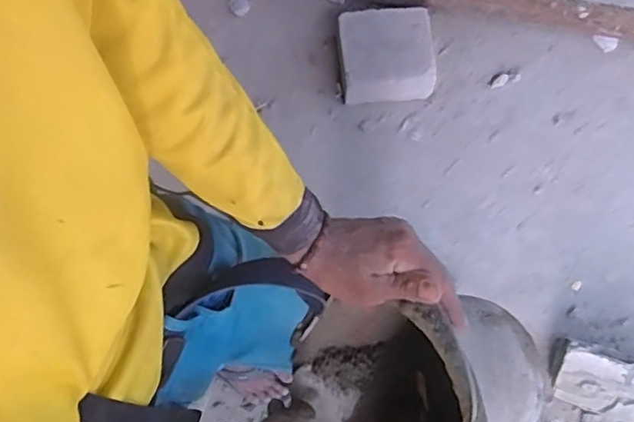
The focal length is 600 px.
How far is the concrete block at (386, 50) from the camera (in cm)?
132.2
